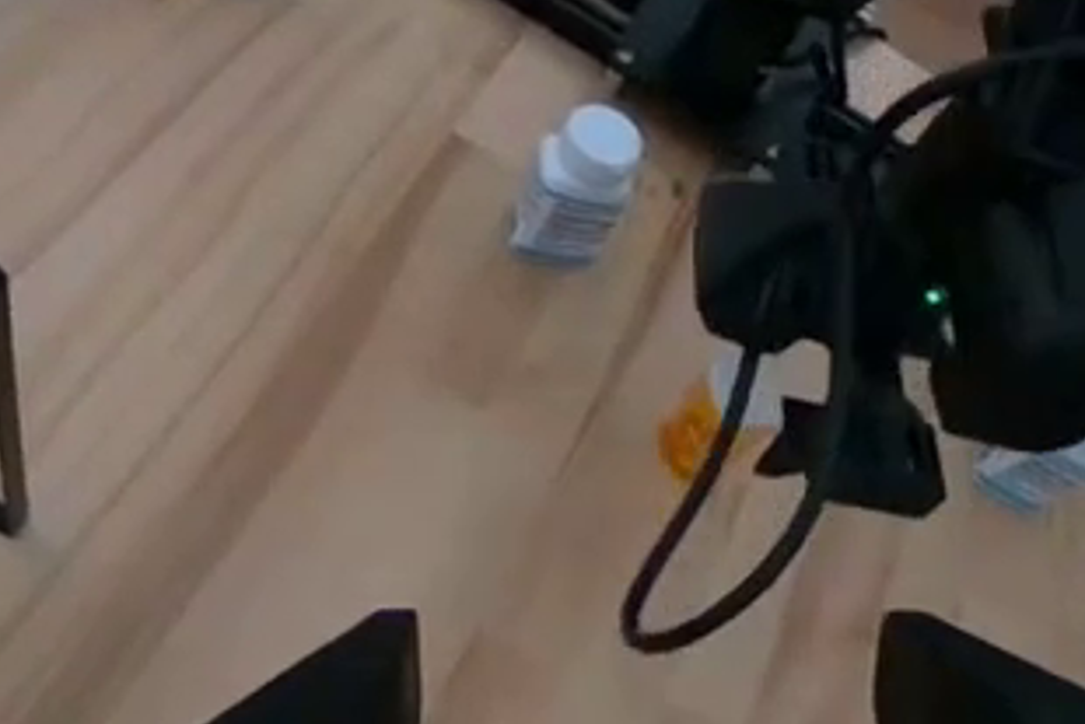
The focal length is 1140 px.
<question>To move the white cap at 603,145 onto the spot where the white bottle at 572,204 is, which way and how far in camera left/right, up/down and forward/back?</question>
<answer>Left 1.5 centimetres; down 2.5 centimetres; forward 1.7 centimetres.</answer>
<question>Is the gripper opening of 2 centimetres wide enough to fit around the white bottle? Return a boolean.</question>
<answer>False</answer>
